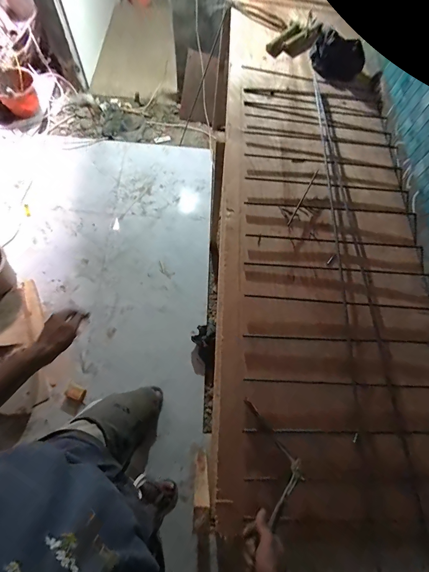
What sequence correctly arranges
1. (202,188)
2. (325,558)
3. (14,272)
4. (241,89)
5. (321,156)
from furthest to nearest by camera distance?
(202,188), (14,272), (241,89), (321,156), (325,558)

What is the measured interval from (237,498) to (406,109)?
4.685ft

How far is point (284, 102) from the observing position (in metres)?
1.227

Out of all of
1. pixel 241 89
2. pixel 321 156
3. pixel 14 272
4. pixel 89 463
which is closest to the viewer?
pixel 89 463

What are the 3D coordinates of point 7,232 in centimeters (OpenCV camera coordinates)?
(-119.5, -30.6, 164.9)

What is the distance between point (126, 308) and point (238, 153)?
0.970m

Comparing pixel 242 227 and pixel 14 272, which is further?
pixel 14 272

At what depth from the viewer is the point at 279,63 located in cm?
134.2

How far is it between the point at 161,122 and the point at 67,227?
1.181 meters

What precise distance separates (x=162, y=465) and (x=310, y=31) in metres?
2.243

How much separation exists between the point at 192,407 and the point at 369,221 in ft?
3.629

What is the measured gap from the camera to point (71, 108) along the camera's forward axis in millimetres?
2109

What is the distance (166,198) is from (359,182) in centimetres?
119.1

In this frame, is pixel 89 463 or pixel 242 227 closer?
pixel 89 463

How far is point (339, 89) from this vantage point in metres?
1.287

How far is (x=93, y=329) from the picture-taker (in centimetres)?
148.9

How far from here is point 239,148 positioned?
103.5cm

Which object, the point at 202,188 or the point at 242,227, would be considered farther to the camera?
the point at 202,188

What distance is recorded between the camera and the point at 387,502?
65.5 centimetres

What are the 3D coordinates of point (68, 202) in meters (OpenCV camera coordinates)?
(-0.895, -0.512, 1.753)

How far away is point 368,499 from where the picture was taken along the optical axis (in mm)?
664

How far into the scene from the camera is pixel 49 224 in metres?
1.668

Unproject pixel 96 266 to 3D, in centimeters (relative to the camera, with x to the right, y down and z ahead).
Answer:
(-66.5, -10.9, 161.2)
